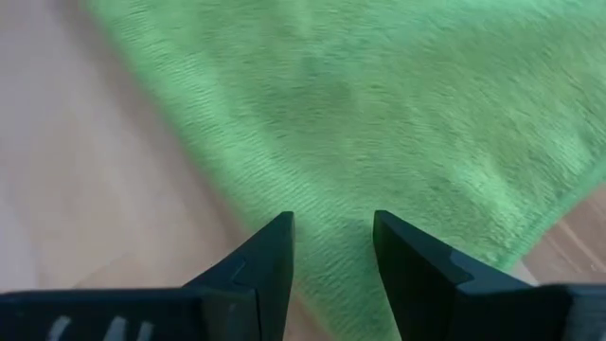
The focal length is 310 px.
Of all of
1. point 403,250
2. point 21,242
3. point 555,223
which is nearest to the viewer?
point 403,250

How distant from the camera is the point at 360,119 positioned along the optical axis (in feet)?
0.42

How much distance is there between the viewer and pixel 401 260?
3.20 inches

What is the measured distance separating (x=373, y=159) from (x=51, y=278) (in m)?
0.16

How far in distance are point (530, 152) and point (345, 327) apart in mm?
97

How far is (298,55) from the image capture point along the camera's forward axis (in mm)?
138

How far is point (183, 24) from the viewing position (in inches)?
5.89

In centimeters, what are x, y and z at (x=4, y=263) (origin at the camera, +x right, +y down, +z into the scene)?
(-14.4, 4.4, 14.6)

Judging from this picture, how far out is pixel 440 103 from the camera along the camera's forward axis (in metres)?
0.12

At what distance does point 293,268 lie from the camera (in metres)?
0.10

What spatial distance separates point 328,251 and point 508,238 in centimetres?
6.7

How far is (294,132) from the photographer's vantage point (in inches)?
5.22

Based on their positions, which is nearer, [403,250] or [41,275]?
[403,250]

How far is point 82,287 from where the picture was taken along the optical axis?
13.7 centimetres

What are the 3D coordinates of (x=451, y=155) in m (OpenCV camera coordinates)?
(0.057, -0.006, 0.121)

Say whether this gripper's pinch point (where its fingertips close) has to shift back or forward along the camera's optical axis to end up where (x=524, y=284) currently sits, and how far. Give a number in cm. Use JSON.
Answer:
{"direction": "back", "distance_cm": 5.1}

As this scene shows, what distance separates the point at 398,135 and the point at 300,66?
0.172 ft

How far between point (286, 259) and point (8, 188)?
16.0 cm

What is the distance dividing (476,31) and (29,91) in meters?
0.22

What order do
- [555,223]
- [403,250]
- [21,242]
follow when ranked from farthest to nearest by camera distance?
[21,242] → [555,223] → [403,250]

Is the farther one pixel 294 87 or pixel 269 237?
pixel 294 87

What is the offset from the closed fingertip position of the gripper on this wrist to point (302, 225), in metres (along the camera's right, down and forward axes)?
(-0.012, 0.003, 0.014)

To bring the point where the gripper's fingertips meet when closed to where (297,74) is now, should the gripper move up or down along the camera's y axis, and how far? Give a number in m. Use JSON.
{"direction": "up", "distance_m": 0.062}

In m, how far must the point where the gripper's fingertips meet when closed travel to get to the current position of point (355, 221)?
0.01

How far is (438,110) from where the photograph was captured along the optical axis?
124 mm

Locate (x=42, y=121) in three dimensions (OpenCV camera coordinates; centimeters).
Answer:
(-13.5, -2.6, 15.5)
